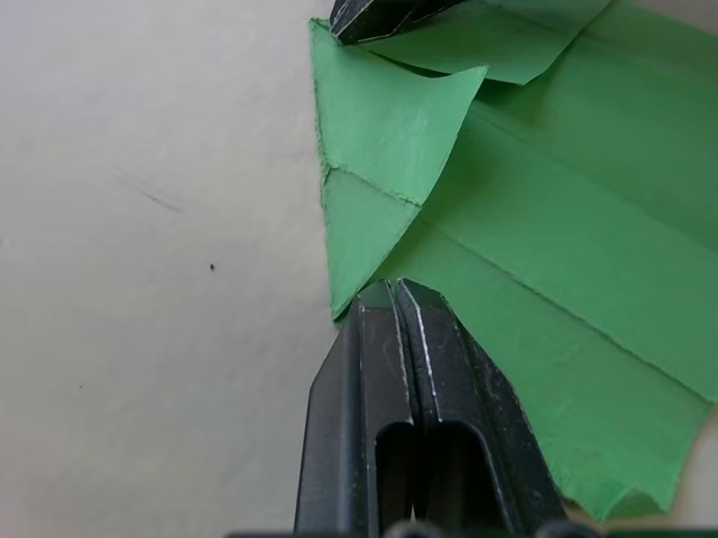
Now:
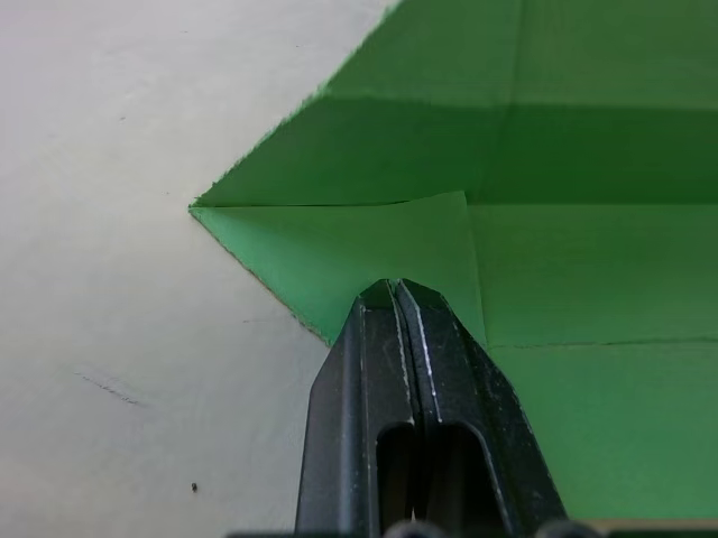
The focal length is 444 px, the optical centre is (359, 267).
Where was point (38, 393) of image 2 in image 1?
[83, 170]
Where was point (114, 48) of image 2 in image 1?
out of view
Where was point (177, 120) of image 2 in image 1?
out of view
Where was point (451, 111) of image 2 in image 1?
out of view
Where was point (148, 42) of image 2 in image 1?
out of view
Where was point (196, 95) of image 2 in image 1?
out of view
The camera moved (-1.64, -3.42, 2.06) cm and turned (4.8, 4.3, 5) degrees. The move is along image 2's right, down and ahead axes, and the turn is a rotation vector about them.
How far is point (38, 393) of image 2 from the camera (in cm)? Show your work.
In image 1: (83, 170)
Lens distortion: small
Without the rotation = (83, 170) rotated by (-4.8, -4.3, -5) degrees = (32, 231)
Shift in y = 231 - 393 = -162 px
Pixels from centre = 231 - 267 = -36 px
Depth = (focal length * move down - pixels from centre * move ahead) / shift = (444 * (-3.42) - (-36) * 2.06) / (-162) = (-1518.48 - (-74.16)) / (-162) = -1444.32 / (-162) = 8.9 cm
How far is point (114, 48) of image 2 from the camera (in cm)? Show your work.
In image 1: out of view, so can't triangulate
Estimated depth ≈ 13.6 cm
